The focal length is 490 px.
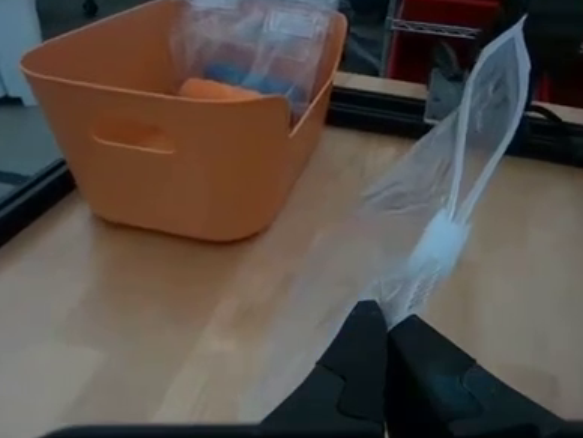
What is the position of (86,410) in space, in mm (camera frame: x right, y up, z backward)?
(-106, -100, -259)

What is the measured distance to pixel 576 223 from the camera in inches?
16.14

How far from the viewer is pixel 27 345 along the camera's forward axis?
0.965ft

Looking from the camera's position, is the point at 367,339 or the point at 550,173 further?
the point at 550,173

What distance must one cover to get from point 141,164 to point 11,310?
0.121 m

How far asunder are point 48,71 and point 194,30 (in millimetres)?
188

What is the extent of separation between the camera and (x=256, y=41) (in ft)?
1.622

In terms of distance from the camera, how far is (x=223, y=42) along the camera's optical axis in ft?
1.651

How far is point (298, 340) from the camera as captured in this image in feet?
0.979

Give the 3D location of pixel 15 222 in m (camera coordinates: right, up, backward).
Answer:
(-0.202, -0.003, -0.378)

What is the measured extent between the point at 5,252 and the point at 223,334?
0.179 metres

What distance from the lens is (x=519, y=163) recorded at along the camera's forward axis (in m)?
0.502

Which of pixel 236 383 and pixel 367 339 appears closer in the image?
pixel 367 339

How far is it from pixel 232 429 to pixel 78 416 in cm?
25.9

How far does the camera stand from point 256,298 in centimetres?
32.8

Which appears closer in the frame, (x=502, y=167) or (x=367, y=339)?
(x=367, y=339)

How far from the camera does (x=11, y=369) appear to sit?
28.0 cm

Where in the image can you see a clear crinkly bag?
[454, 191]
